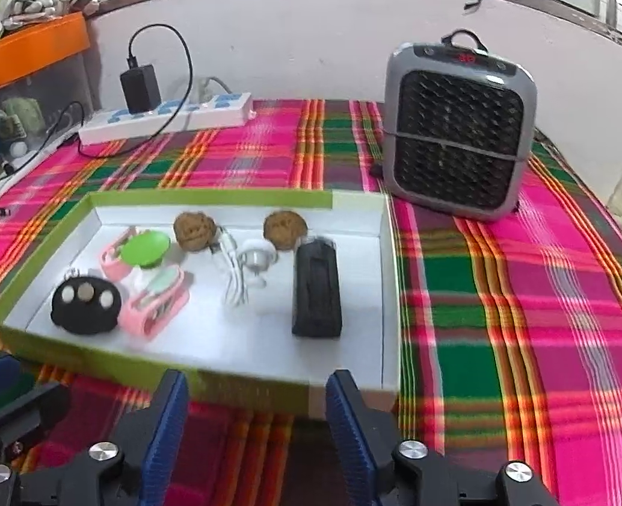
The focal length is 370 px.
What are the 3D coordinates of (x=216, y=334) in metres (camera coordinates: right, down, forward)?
(-0.053, 0.046, 0.203)

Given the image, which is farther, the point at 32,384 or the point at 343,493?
the point at 32,384

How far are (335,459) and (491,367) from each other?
10.2cm

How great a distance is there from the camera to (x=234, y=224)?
27.2 cm

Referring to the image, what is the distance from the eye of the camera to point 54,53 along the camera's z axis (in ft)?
1.396

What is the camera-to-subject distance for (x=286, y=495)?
136 millimetres

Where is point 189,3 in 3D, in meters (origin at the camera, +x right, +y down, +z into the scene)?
(-0.179, -0.418, 0.486)

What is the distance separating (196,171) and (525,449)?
354 mm

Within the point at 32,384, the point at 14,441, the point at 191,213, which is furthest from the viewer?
the point at 191,213

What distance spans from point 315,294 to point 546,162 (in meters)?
0.392

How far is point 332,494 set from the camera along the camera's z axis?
0.450 feet

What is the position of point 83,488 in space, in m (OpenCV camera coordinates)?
(-0.044, 0.047, 0.053)

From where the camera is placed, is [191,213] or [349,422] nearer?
[349,422]

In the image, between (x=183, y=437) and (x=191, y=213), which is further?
(x=191, y=213)

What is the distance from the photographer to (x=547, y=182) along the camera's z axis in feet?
1.166

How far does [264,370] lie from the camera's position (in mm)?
185

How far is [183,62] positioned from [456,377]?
617 mm

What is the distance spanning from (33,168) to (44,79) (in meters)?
0.170

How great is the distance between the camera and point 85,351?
0.153 meters

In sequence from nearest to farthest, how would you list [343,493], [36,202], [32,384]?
[343,493] → [32,384] → [36,202]

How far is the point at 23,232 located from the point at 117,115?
25.8 centimetres

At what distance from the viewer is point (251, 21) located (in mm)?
502

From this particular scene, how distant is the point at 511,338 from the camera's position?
19.9 cm
